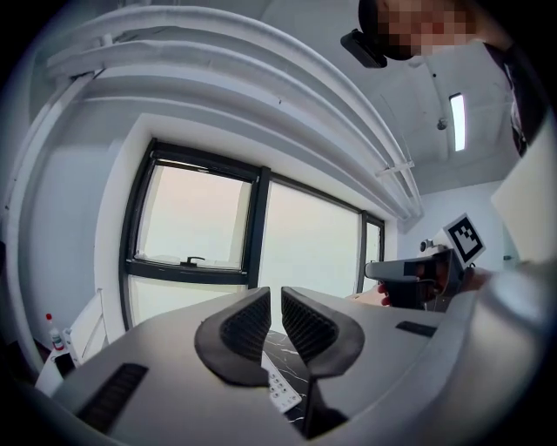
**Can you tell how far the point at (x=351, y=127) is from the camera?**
Its depth is about 717 millimetres.

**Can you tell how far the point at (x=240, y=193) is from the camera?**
Its depth is about 1045 millimetres.

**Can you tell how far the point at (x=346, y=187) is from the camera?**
Its depth is about 1178 millimetres.

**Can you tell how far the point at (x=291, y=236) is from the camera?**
Its depth is about 1208 millimetres.

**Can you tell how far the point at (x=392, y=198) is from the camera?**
Its depth is about 1539 millimetres.

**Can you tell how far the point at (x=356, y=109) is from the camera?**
Its depth is about 573 millimetres.

